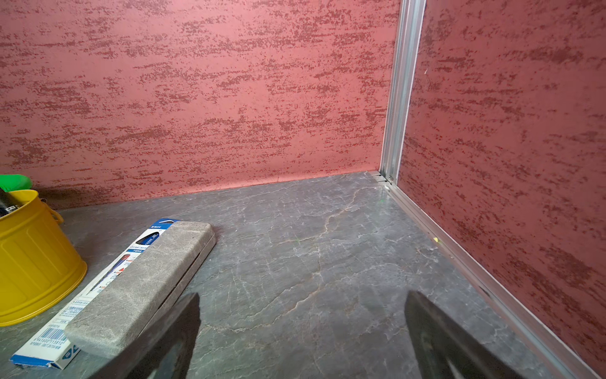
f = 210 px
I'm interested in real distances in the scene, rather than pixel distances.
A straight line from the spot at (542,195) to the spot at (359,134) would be 31.8 cm long.
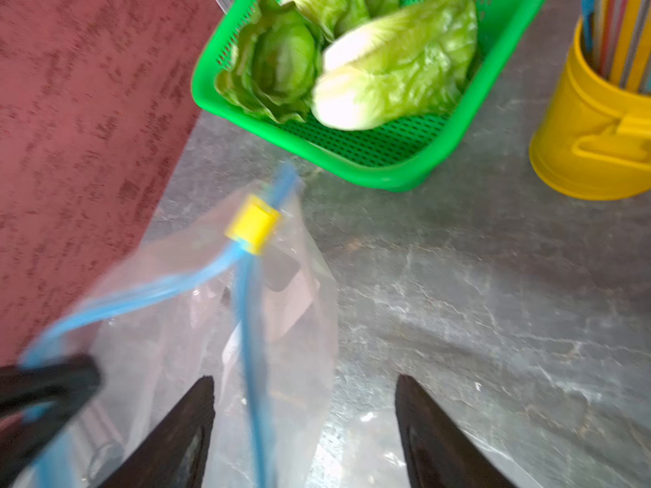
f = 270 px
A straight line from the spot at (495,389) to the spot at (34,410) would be 29.3 cm long.
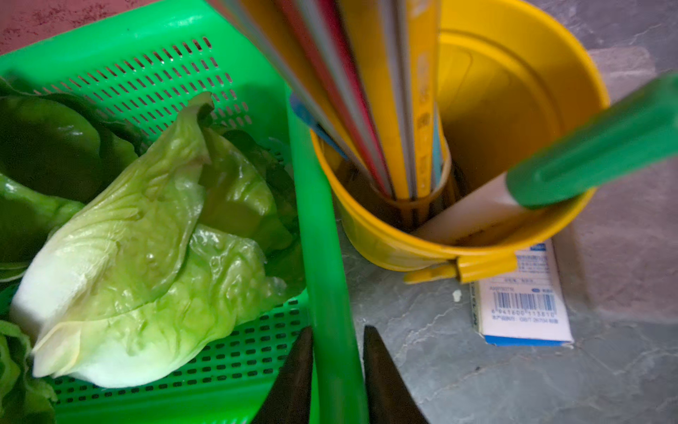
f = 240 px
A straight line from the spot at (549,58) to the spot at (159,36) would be 18.9 cm long.
